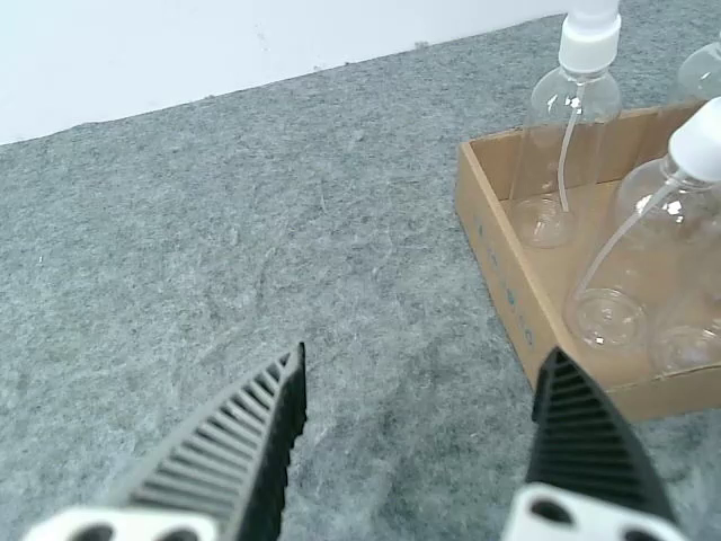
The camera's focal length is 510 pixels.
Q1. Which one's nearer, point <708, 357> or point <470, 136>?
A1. point <708, 357>

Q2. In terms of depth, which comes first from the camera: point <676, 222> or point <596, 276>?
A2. point <676, 222>

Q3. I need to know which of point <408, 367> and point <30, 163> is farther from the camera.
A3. point <30, 163>

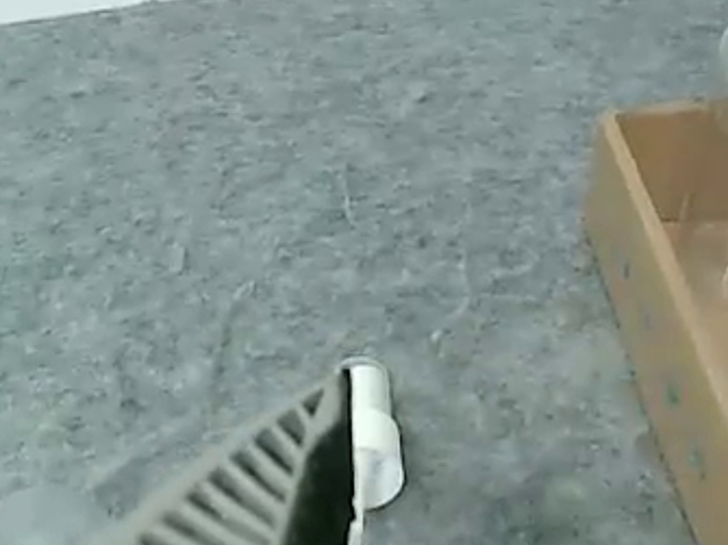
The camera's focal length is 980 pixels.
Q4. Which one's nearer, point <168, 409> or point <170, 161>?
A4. point <168, 409>

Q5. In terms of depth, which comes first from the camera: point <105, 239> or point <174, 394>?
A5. point <174, 394>

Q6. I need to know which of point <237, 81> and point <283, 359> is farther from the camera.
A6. point <237, 81>

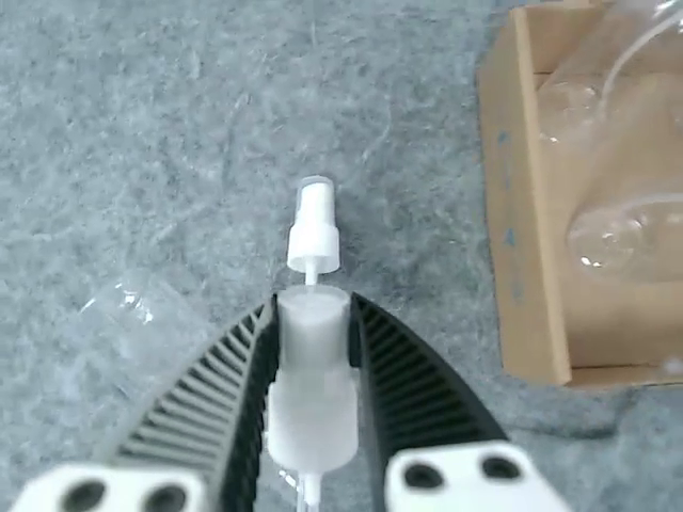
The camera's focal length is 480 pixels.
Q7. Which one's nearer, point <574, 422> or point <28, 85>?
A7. point <574, 422>

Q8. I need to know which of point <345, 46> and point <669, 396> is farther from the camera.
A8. point <345, 46>

